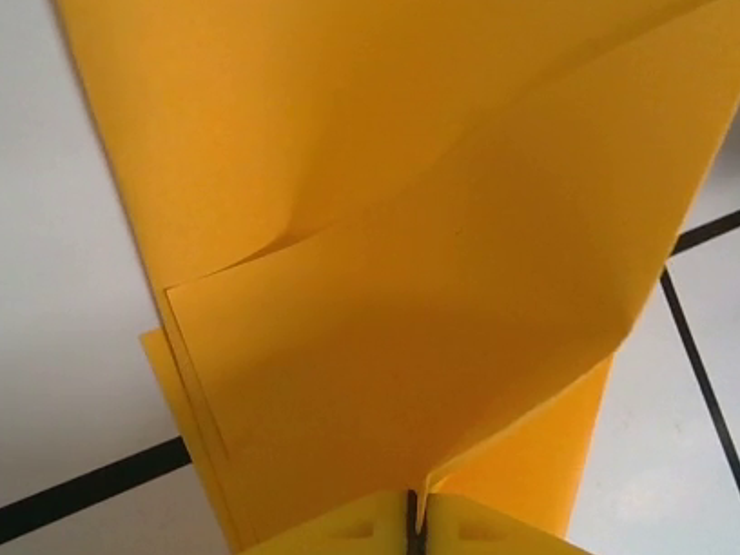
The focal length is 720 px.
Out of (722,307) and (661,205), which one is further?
(722,307)

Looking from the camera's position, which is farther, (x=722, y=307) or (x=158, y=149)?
(x=722, y=307)

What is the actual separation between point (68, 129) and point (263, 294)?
3.5 cm

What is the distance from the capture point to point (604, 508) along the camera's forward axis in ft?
0.431

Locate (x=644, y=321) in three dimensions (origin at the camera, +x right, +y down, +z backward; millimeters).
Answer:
(58, 9, -149)

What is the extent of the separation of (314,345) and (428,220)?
0.089 feet

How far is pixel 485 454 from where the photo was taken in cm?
11.1

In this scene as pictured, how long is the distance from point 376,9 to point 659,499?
0.107m

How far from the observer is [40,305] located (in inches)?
3.69

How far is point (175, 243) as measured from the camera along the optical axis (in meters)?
0.103

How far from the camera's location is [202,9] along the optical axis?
11.0cm

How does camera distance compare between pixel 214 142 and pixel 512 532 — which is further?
pixel 214 142

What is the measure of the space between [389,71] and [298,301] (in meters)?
0.043

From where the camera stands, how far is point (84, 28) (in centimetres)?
10.4

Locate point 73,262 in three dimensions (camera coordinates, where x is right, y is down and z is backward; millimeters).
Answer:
(-39, -2, -97)

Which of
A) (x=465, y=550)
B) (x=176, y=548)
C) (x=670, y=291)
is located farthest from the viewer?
(x=670, y=291)

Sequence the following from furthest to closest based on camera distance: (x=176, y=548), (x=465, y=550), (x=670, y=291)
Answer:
(x=670, y=291) → (x=176, y=548) → (x=465, y=550)

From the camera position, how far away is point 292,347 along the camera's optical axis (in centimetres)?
10.4

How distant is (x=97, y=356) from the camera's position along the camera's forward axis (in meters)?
0.096

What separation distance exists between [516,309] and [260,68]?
0.054m

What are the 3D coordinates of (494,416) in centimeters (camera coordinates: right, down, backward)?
(1.8, 2.0, -10.3)

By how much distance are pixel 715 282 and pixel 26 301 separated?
0.143m

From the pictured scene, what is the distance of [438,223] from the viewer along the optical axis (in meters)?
0.114
